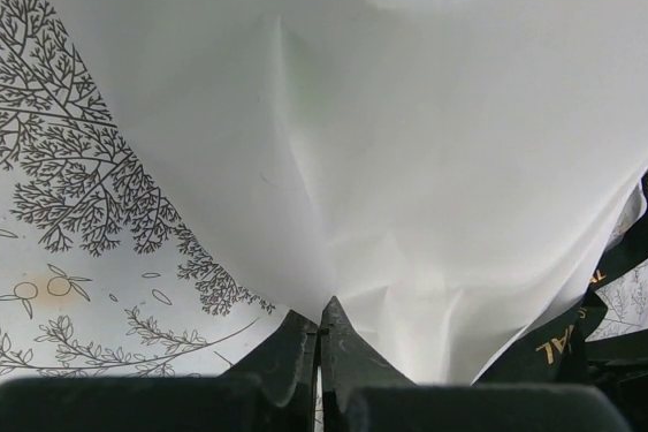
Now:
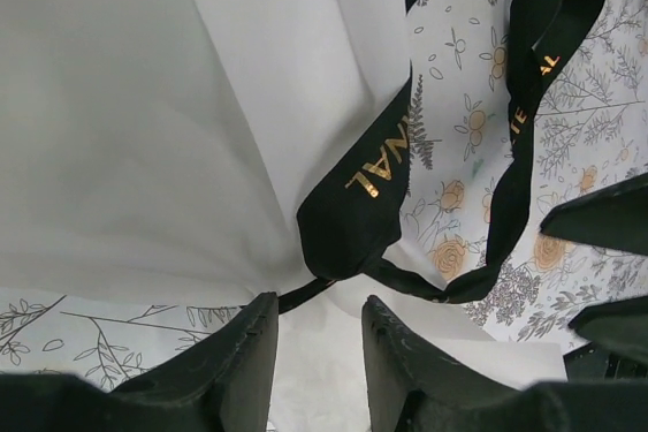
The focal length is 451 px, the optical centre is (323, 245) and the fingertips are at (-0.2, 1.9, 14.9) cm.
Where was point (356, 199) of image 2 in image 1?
[537, 360]
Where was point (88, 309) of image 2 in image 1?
[235, 356]
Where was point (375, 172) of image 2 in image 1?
[557, 346]
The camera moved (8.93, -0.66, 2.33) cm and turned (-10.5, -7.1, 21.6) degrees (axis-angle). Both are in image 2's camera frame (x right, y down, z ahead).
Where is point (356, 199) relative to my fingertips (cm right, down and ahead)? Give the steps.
Match in image 1: (537, 360)
Lens distortion: small
Without the rotation = (537, 360) rotated by (10.5, 7.1, -21.6) degrees = (620, 180)
Parallax in x = 620 - 356 = 264 px
Pixels from centre = 620 - 323 = 297 px
Depth = (focal length * move right - pixels from centre * move ahead) / parallax = (451 * 8.93 - 297 * 2.33) / 264 = (4027.43 - 692.01) / 264 = 3335.42 / 264 = 12.6 cm
Right of the camera = (x - centre x) * depth / focal length = (356 - 323) * 12.6 / 451 = 0.9 cm
Down from the camera = (y - centre y) * depth / focal length = (199 - 245) * 12.6 / 451 = -1.3 cm
From the fingertips = (right, down, depth) - fingertips = (0.9, -1.3, 12.6) - (-0.2, 1.9, 14.9) = (1.1, -3.2, -2.3) cm
Between the fingers? no
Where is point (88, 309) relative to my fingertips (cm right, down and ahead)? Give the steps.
Match in image 1: (235, 356)
Lens distortion: small
Without the rotation = (235, 356) rotated by (10.5, 7.1, -21.6) degrees = (322, 285)
Parallax in x = 322 - 88 = 234 px
Pixels from centre = 322 - 323 = -1 px
Depth = (focal length * move right - pixels from centre * move ahead) / parallax = (451 * 8.93 - (-1) * 2.33) / 234 = (4027.43 - (-2.33)) / 234 = 4029.76 / 234 = 17.2 cm
Right of the camera = (x - centre x) * depth / focal length = (88 - 323) * 17.2 / 451 = -9.0 cm
Down from the camera = (y - centre y) * depth / focal length = (309 - 245) * 17.2 / 451 = 2.4 cm
From the fingertips = (right, down, depth) - fingertips = (-9.0, 2.4, 17.2) - (-0.2, 1.9, 14.9) = (-8.8, 0.5, 2.3) cm
Between the fingers? no
